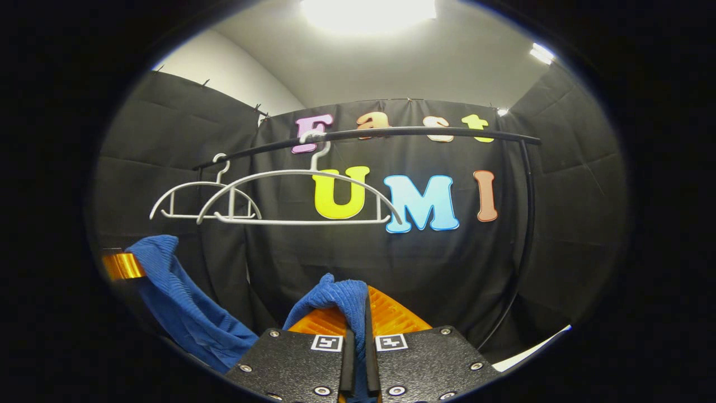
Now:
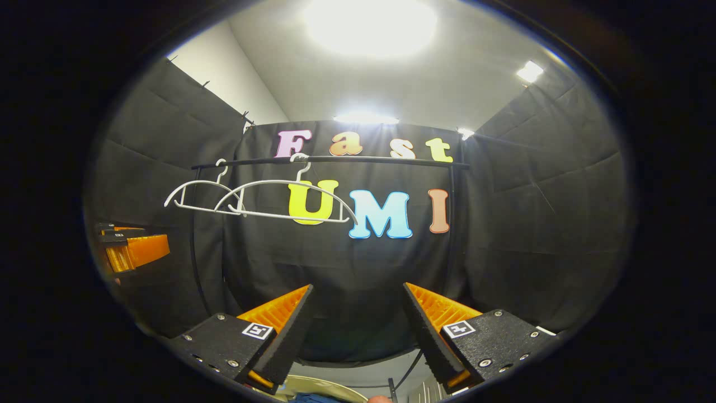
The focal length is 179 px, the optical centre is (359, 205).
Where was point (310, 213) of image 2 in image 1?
[340, 206]
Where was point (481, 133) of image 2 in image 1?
[518, 109]
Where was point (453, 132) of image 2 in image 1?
[488, 109]
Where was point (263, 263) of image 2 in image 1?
[290, 265]
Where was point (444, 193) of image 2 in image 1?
[490, 175]
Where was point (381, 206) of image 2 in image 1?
[422, 193]
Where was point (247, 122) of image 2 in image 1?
[261, 114]
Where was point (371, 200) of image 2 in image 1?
[409, 187]
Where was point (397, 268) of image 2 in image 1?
[442, 264]
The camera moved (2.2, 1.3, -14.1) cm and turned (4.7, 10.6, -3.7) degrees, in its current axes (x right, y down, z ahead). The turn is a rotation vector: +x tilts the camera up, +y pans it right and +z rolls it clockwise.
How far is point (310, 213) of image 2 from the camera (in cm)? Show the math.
Match in image 1: (340, 206)
Lens distortion: small
Corrected for the turn = (340, 206) rotated by (-4.7, -10.6, 3.7) degrees = (305, 219)
Parallax in y = 219 − 213 = 6 px, too small to triangulate
Depth by eye ≈ 100.2 cm
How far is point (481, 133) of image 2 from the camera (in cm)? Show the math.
Match in image 1: (518, 109)
Lens distortion: too large to triangulate
Depth by eye ≈ 93.4 cm
